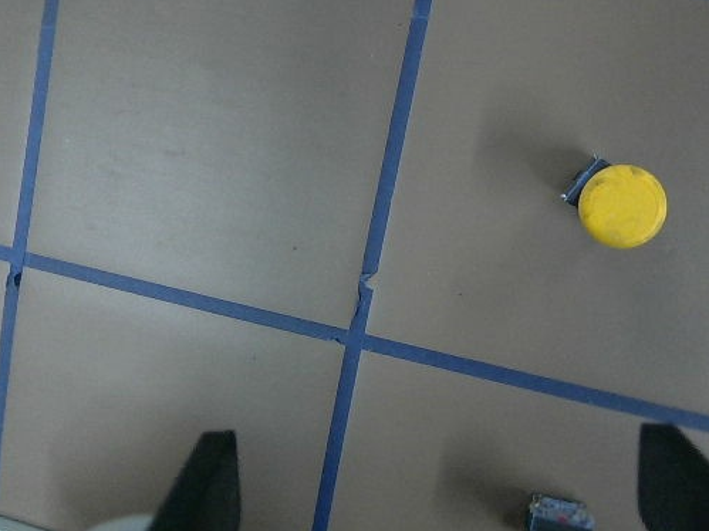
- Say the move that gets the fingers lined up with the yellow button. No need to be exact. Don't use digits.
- right ninety-seven millimetres and up forty-five millimetres
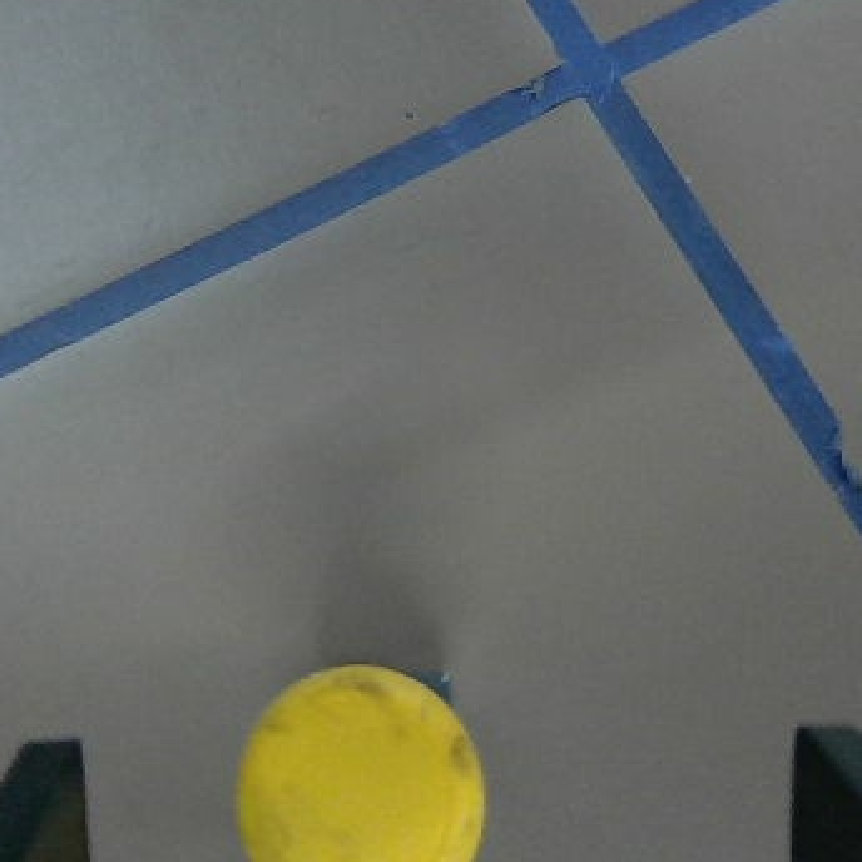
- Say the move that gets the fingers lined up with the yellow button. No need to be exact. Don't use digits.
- left ten millimetres and down fourteen millimetres
